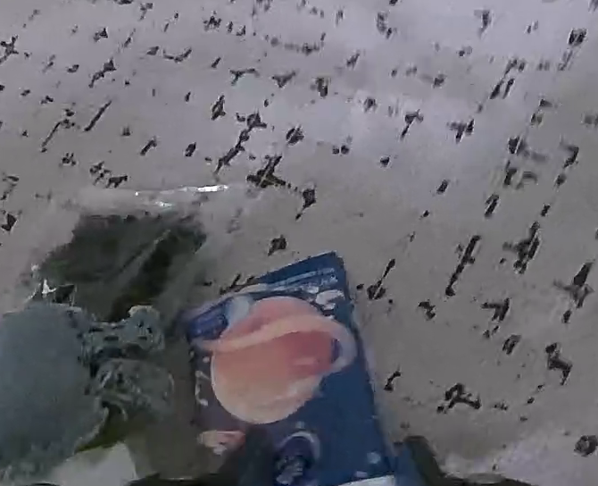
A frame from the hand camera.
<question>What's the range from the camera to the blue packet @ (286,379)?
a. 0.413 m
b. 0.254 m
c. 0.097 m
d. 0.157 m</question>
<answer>d</answer>
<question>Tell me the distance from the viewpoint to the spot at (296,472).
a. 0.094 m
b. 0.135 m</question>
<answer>b</answer>
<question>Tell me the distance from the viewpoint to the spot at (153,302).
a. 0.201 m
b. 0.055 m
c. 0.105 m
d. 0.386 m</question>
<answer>a</answer>
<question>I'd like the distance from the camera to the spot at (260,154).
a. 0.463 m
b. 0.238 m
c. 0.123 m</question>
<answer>b</answer>
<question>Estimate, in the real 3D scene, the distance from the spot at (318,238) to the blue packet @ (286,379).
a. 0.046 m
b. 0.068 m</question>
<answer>b</answer>
